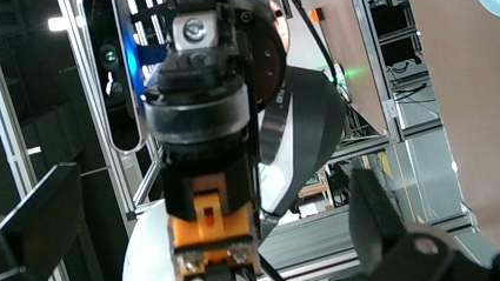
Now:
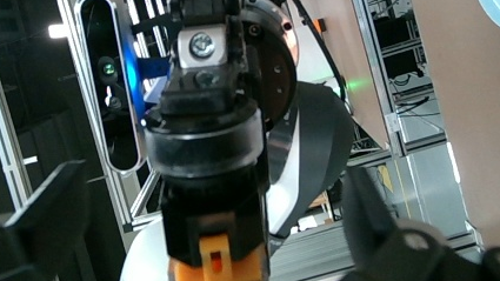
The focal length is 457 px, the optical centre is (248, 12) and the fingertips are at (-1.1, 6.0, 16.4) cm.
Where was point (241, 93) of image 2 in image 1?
[233, 73]
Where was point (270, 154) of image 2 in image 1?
[263, 134]
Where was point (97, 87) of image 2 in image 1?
[99, 73]
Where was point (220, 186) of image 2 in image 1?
[211, 151]
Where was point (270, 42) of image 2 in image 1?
[260, 28]
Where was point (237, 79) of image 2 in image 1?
[227, 60]
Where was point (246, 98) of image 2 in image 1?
[235, 75]
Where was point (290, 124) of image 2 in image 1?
[283, 107]
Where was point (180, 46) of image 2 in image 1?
[175, 31]
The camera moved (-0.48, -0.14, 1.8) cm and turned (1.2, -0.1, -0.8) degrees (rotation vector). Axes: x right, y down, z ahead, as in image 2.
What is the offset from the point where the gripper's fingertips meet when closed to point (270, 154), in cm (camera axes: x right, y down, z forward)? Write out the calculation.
Match in image 1: (263, 134)
Lens distortion: small
With the camera's turn undone = (263, 134) rotated by (-1.2, 0.1, 0.8) degrees = (262, 145)
Parallax in y = 145 - 154 = -9 px, too small to triangulate
Depth ≈ 40.9 cm
Right of the camera = (x - centre x) * depth / focal length = (270 - 248) * 40.9 / 457 = 2.0 cm
Down from the camera = (y - centre y) * depth / focal length = (154 - 12) * 40.9 / 457 = 12.7 cm
From the fingertips = (right, down, depth) - fingertips = (2.0, 12.7, 40.9) - (-1.1, 6.0, 16.4) = (3.1, 6.7, 24.5) cm
Would closing now pinch that exact spot? no
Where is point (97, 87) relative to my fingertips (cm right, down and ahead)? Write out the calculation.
Match in image 1: (99, 73)
Lens distortion: small
With the camera's turn undone = (99, 73) rotated by (-1.2, 0.1, 0.8) degrees = (99, 81)
Parallax in y = 81 - 87 = -6 px, too small to triangulate
Depth ≈ 27.7 cm
Right of the camera ≈ -9.3 cm
Down from the camera ≈ 4.6 cm
From the fingertips = (right, down, depth) - fingertips = (-9.3, 4.6, 27.7) - (-1.1, 6.0, 16.4) = (-8.2, -1.4, 11.3) cm
Would closing now pinch that exact spot? no
